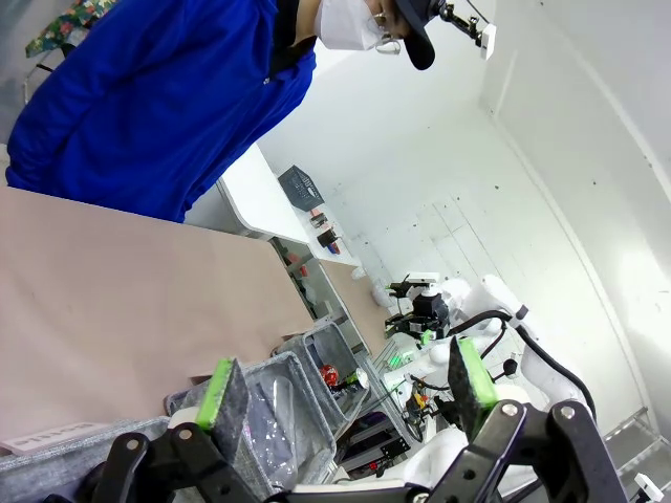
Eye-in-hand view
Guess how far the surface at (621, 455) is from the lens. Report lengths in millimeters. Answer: Around 2677 millimeters.
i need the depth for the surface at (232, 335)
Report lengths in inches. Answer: Around 29 inches.
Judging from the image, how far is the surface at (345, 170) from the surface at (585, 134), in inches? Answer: Around 88 inches.
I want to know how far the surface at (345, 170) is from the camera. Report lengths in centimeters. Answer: Around 365 centimeters.
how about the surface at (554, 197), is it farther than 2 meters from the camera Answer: Yes.
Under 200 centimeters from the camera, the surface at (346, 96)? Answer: No.
